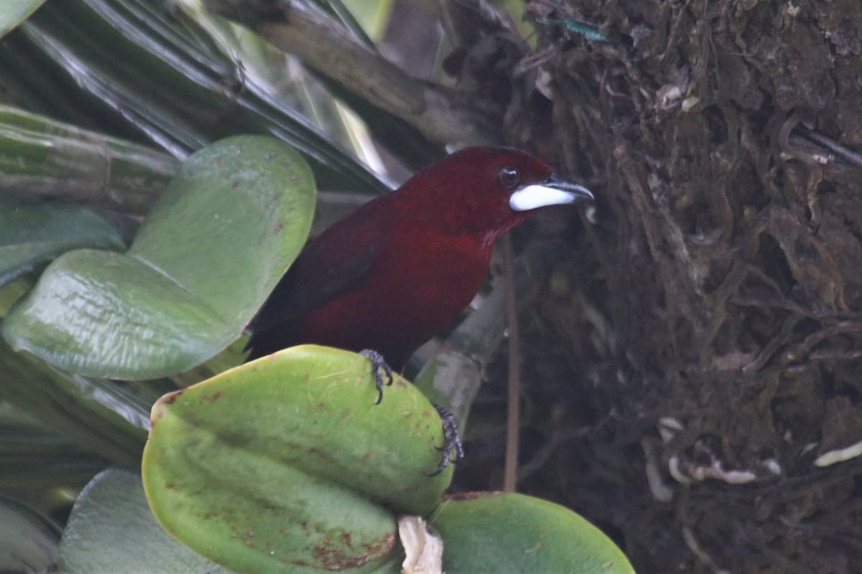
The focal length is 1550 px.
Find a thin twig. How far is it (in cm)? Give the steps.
Position in the image: (513, 372)
Endpoints: (508, 237), (513, 491)
Size in pixels = √((513 - 508)² + (491 - 237)²) = 254 px
Real size ≈ 6.2 cm
Distance from the camera = focal length · real size / size in pixels = 1550 · 6.2 / 254 = 37.8 cm
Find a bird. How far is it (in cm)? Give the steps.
Position in the image: (406, 255)
Endpoints: (249, 359), (549, 165)
Size in pixels = √((549 - 249)² + (359 - 165)²) = 357 px
Real size ≈ 9.3 cm
Distance from the camera = focal length · real size / size in pixels = 1550 · 9.3 / 357 = 40.4 cm
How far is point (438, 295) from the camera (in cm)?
39.8
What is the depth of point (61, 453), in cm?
36.8
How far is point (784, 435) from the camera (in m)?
0.36
